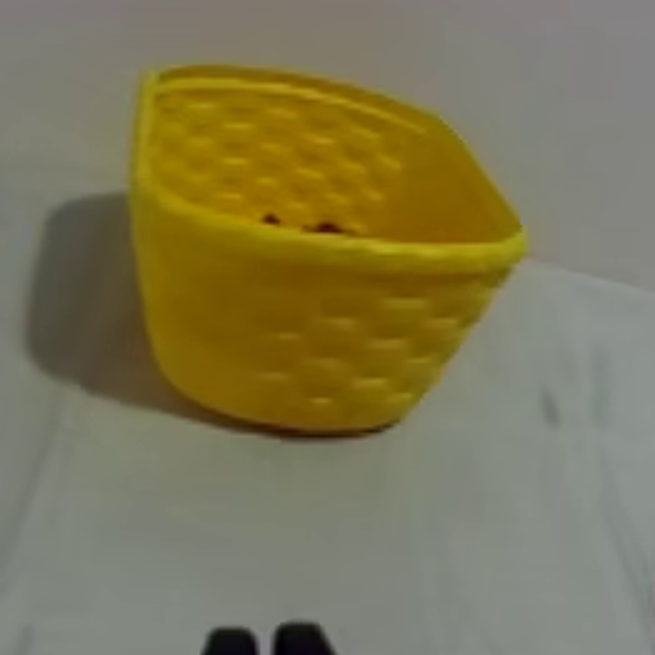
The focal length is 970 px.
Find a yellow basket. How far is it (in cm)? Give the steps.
Pixel: (306, 323)
Opposite edges: (134, 229), (500, 281)
Apparent size = sqrt((500 - 134)^2 + (281 - 229)^2) = 370 px
Actual size ≈ 16.8 cm
Distance = focal length * actual size / apparent size = 970 * 16.8 / 370 = 44.0 cm
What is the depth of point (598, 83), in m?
0.61
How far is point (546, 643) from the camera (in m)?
0.39
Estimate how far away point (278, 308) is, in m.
0.41
